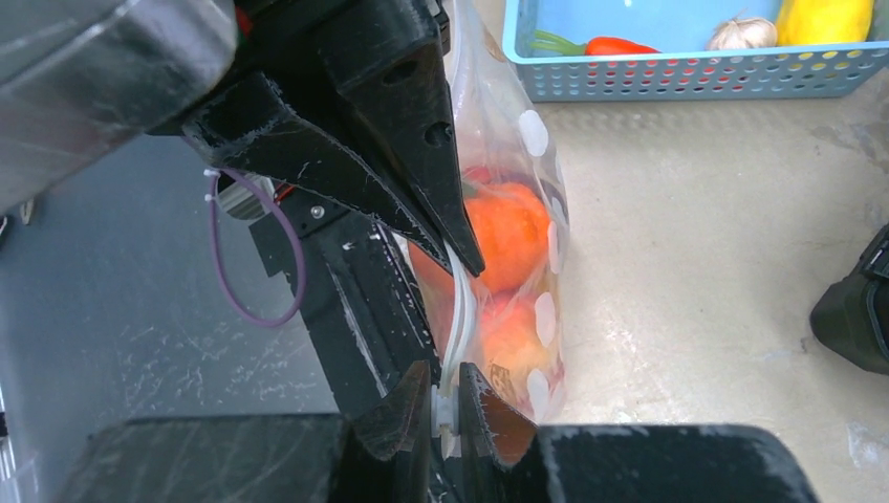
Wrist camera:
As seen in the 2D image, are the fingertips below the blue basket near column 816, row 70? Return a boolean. true
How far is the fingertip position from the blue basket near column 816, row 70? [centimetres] 38.5cm
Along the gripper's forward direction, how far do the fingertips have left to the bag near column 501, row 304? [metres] 0.059m
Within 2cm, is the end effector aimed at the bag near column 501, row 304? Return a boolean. false
